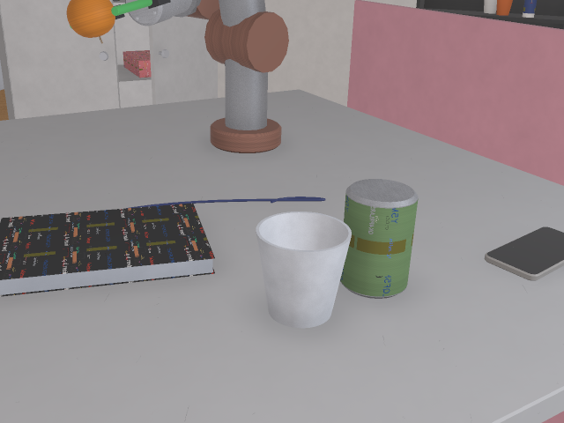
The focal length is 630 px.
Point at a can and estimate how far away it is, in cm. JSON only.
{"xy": [379, 237], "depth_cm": 63.2}
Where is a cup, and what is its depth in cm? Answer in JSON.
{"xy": [301, 272], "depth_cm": 57.4}
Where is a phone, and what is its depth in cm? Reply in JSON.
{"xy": [530, 254], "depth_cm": 75.4}
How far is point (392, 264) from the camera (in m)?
0.646
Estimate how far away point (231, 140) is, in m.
1.093
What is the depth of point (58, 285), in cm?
65.9
